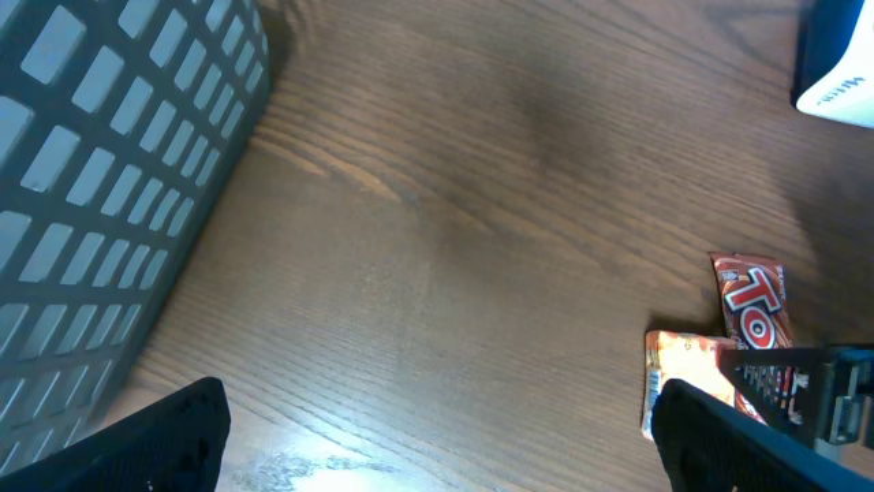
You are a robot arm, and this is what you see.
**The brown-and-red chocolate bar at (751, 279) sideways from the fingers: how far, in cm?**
right by 23.9

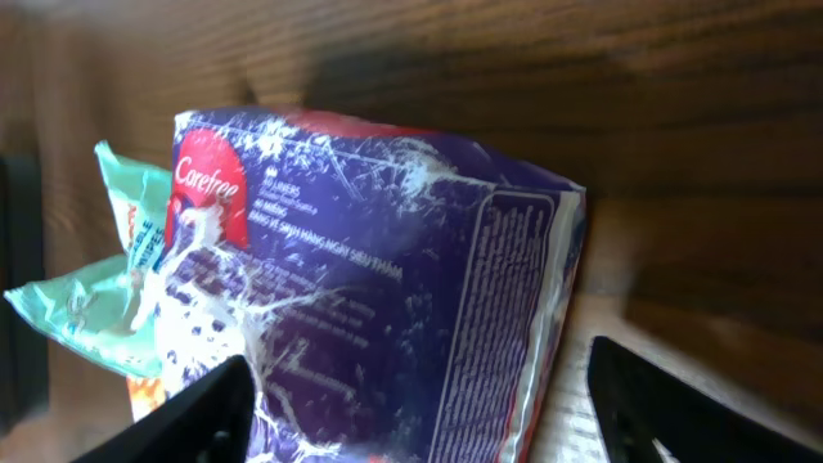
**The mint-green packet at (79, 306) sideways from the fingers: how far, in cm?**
left by 15.3

